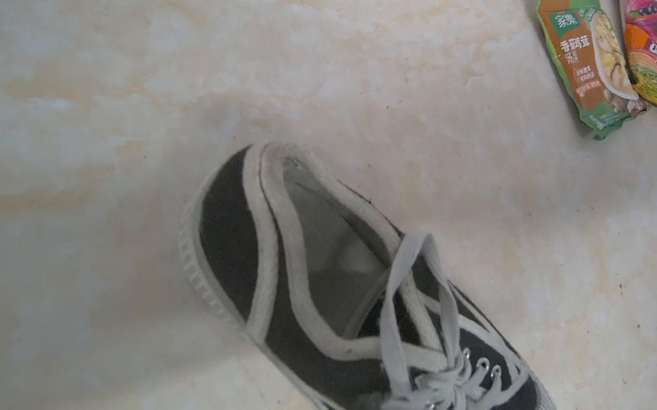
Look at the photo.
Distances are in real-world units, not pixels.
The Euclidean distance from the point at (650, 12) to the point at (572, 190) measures 9.6 in.
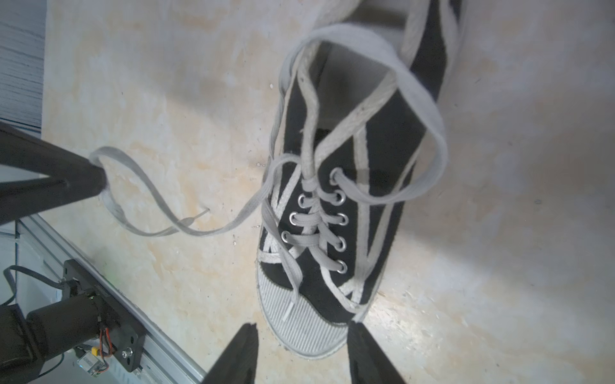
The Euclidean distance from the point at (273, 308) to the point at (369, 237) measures 3.6 in.
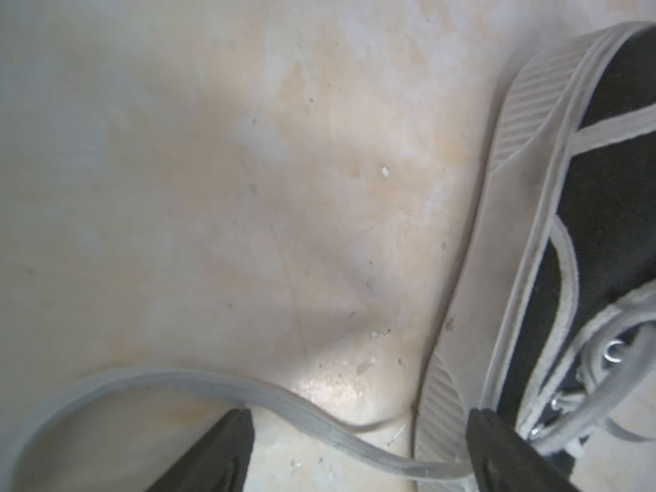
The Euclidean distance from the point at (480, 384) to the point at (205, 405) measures 4.0 in.
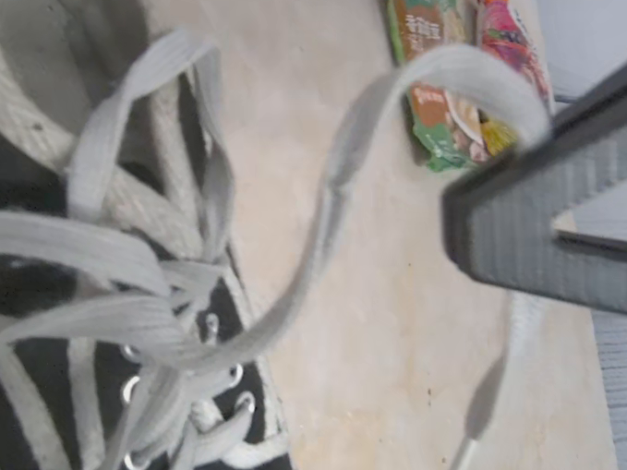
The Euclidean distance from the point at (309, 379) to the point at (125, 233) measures 7.1 in.
